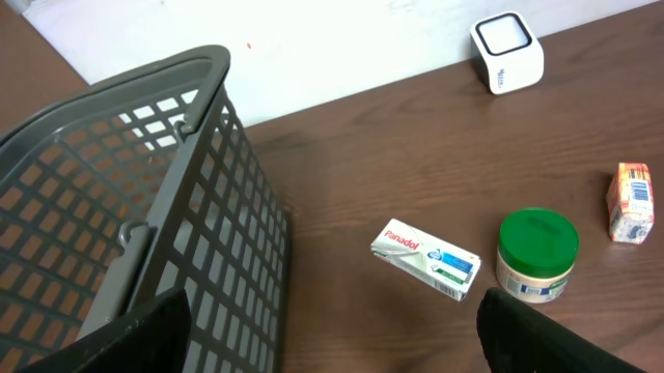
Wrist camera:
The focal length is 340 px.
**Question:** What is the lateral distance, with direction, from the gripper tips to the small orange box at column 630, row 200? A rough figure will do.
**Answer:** 30 cm right

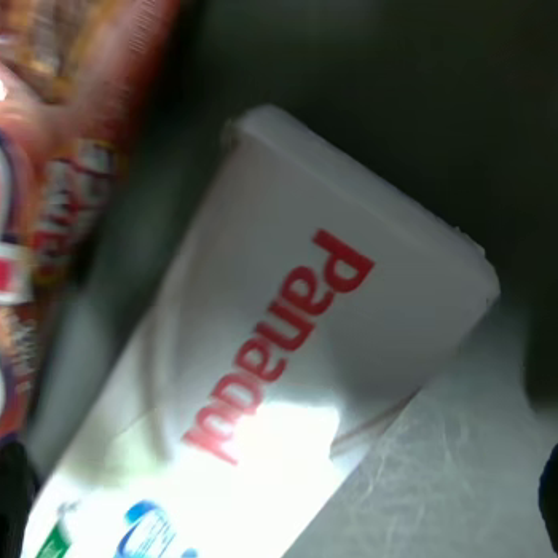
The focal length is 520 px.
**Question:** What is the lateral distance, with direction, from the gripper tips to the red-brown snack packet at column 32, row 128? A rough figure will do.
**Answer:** 5 cm left

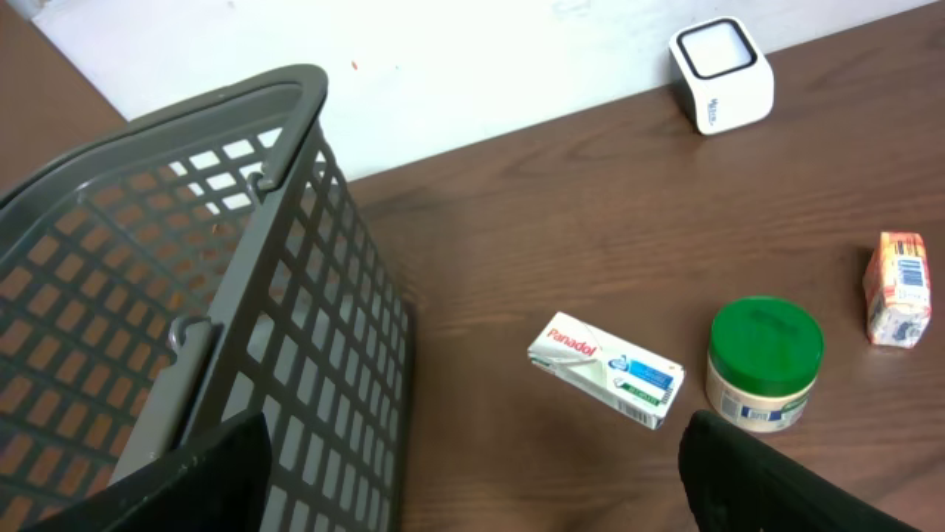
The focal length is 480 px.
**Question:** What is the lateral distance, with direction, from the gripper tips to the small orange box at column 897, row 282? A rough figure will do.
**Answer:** 30 cm right

